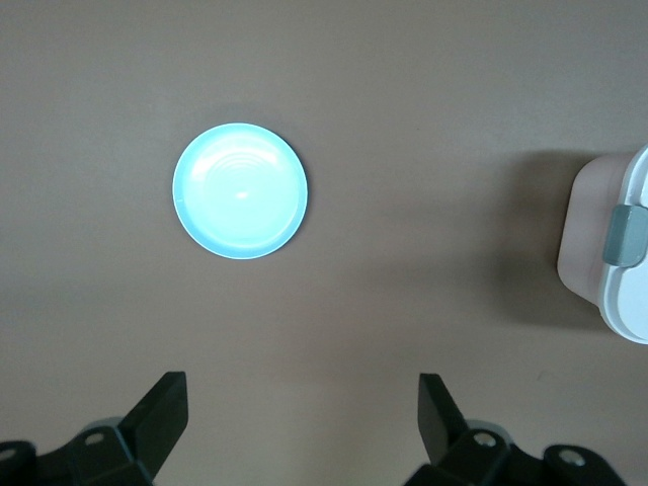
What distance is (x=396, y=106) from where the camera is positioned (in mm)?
535

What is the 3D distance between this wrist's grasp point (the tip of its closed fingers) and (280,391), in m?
0.477

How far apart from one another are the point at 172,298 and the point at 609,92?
2.232 feet

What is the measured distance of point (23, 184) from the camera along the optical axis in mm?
557

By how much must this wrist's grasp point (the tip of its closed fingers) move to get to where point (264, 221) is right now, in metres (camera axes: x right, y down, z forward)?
(-0.078, -0.099, 0.394)

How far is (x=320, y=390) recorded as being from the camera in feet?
1.994

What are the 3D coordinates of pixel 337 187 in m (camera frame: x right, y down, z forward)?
(0.015, -0.084, 0.555)

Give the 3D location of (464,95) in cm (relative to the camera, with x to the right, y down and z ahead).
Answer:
(18.7, -20.7, 53.2)

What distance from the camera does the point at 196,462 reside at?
0.631 metres

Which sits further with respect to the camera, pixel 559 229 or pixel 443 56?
pixel 559 229

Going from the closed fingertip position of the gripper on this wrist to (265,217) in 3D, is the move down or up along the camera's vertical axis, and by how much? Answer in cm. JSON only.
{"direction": "up", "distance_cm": 10.5}

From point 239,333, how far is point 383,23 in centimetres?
48.1

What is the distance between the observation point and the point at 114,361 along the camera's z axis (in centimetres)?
60.2

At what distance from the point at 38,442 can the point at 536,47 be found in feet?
3.114

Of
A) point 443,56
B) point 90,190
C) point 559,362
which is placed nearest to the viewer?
point 443,56

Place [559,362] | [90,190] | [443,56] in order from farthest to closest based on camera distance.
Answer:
[559,362] → [90,190] → [443,56]

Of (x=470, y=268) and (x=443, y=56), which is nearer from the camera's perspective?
(x=443, y=56)

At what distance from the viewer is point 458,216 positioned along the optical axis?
1.838 feet

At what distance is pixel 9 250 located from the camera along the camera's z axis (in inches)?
22.58

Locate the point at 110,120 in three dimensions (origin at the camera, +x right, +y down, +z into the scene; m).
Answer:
(-0.301, -0.176, 0.541)

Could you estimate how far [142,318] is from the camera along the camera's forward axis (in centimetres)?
59.0

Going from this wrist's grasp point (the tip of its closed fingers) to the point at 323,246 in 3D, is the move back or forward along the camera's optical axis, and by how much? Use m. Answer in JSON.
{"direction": "forward", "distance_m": 0.405}

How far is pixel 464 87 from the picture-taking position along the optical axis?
0.530 meters

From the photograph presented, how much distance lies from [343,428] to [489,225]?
0.384m

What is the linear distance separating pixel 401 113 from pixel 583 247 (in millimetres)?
292

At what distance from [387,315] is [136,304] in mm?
377

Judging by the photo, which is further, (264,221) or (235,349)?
(235,349)
